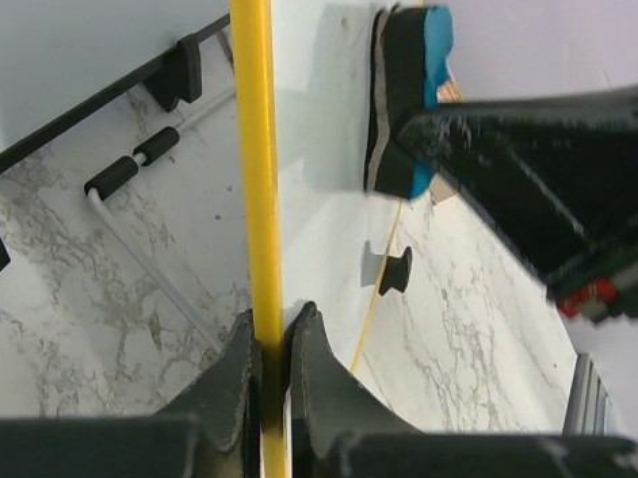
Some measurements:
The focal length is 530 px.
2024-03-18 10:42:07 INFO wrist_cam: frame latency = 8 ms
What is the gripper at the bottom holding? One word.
Whiteboard
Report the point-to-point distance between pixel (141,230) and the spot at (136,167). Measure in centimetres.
3.1
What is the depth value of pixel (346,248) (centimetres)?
19.5
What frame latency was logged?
The logged frame latency was 8 ms.
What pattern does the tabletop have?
Grey marble-like speckles and veins
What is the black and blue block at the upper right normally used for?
Wiping off marker writing
